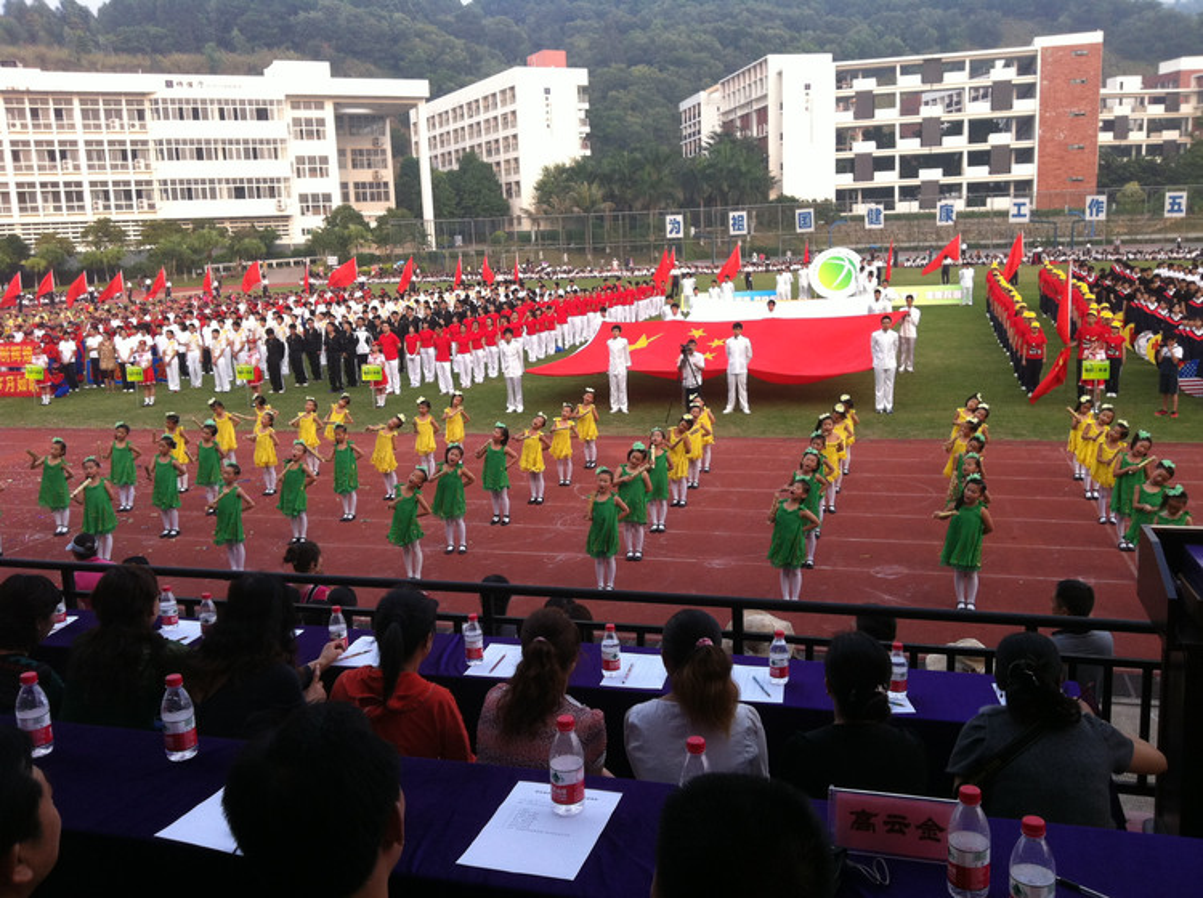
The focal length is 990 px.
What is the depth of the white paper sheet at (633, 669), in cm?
500.6
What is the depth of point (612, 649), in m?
5.020
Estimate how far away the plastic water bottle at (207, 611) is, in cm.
598.2
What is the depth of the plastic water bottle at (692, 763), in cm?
325.0
